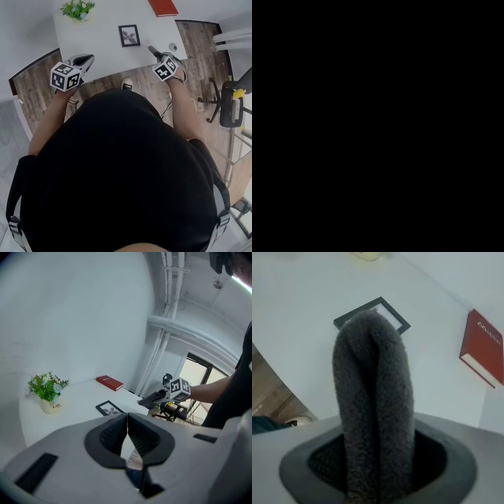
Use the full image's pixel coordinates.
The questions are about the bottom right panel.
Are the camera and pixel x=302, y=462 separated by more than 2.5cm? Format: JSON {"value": true}
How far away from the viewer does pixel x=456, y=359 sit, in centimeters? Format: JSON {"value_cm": 39.0}
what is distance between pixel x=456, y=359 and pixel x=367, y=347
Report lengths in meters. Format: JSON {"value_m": 0.384}
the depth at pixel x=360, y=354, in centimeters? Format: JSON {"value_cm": 7.9}
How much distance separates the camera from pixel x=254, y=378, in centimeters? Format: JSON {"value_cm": 95.3}
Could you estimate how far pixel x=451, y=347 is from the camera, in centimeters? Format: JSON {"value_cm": 39.6}
